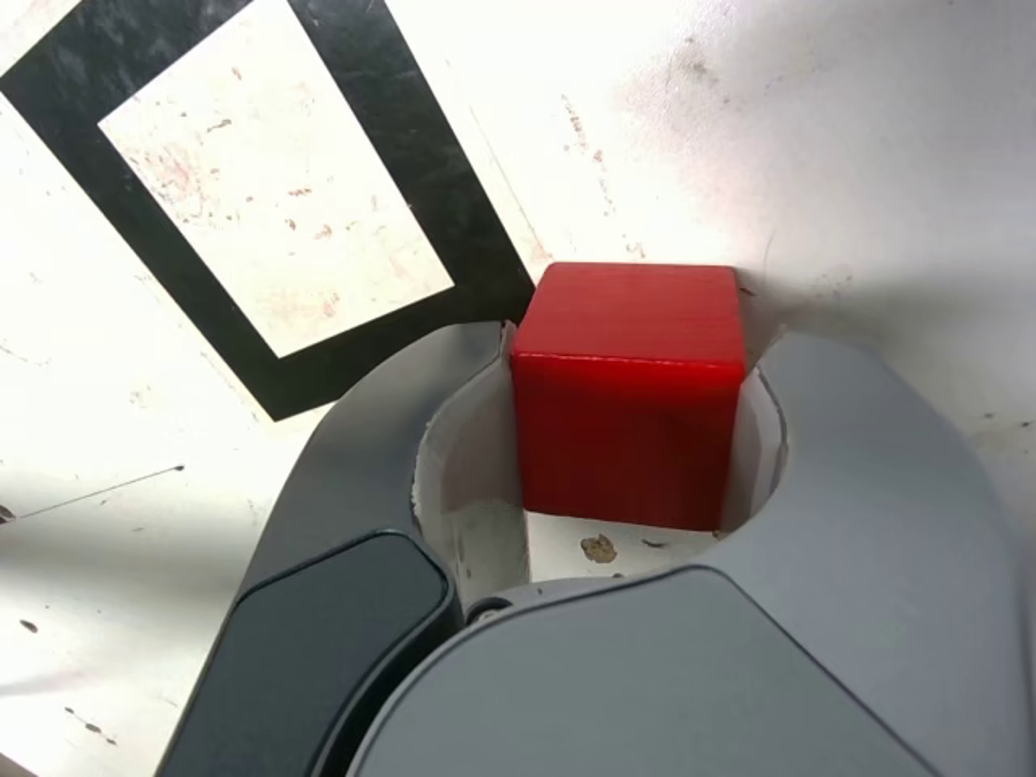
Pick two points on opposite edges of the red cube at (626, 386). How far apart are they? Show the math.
Actual span ~ 5.4 cm
Endpoints: (622, 522), (631, 265)
Span in the image = sqrt((631 - 622)**2 + (522 - 265)**2) = 257 px
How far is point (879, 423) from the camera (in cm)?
8.1
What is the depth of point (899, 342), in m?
0.135
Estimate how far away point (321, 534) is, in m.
0.076
